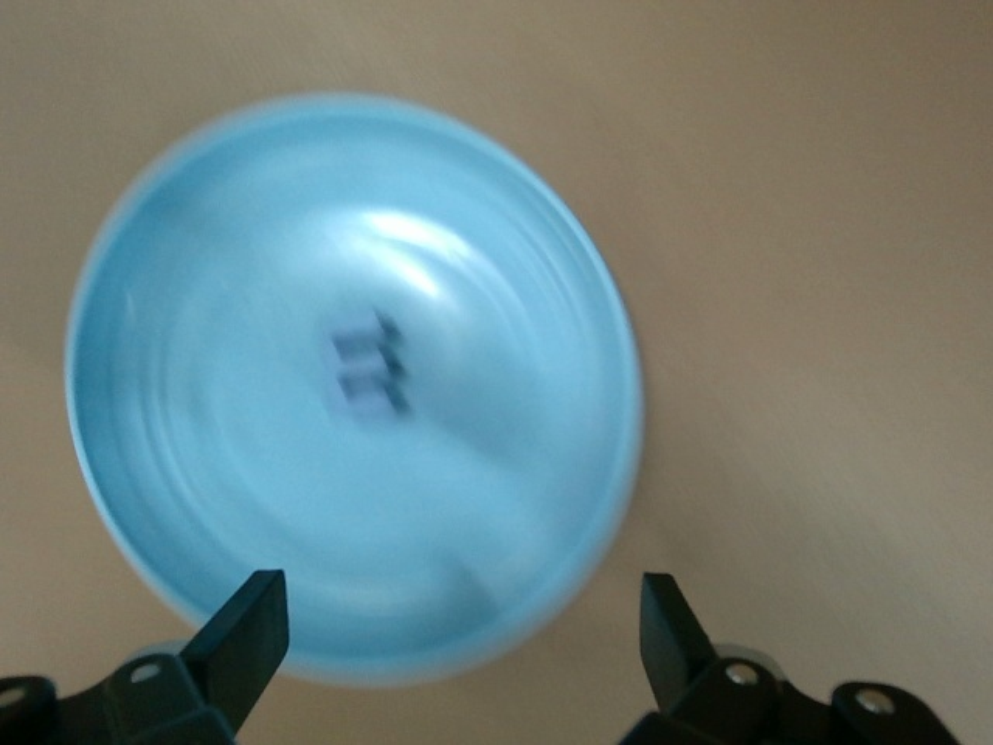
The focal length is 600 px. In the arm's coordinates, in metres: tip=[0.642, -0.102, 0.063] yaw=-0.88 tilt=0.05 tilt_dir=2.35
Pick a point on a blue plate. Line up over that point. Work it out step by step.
Blue plate: at (352, 357)
Going straight down, the gripper lands at: (482, 531)
Error right in the image ≈ -0.044 m
Error up in the image ≈ 0.066 m
Image right, in the arm's axes = (cos(yaw), sin(yaw)) = (cos(-0.88), sin(-0.88)) = (0.637, -0.771)
Image up, in the arm's axes = (-sin(yaw), cos(yaw)) = (0.771, 0.637)
Move = error right × image right + error up × image up = -0.044 × (0.637, -0.771) + 0.066 × (0.771, 0.637) = (0.023, 0.076) m
Goal = tip + move = (0.642, -0.102) + (0.023, 0.076) = (0.665, -0.026) m
Distance to move = √(0.023² + 0.076²) = 0.079 m
Lined up before moving (within 0.02 m)? 0.079 ≥ 0.02, so no
